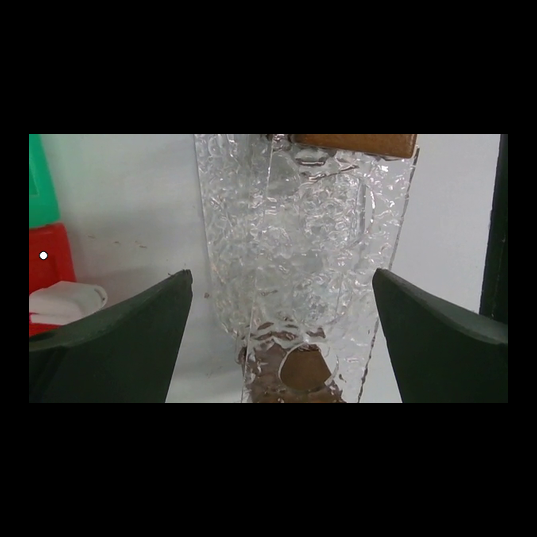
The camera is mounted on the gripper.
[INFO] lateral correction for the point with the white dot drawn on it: left 12.4cm
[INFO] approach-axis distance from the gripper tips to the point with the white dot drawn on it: 1.0cm
